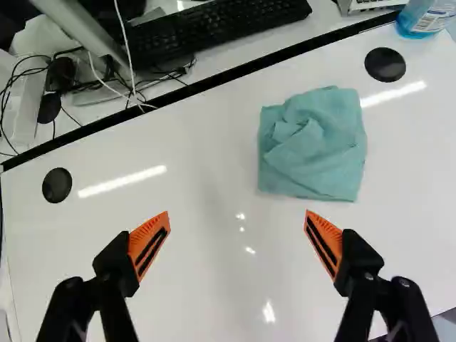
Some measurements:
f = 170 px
1. Say the depth of the black disc. [inches] Answer in JSON.
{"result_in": 14.6}
2. What is the depth value of the towel, in inches? Answer in JSON.
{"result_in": 12.7}
3. Measure the width of the towel from the image. [inches] Answer in JSON.
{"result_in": 8.2}
4. Tell me the width of the black disc in the real world. [inches] Answer in JSON.
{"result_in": 3.6}
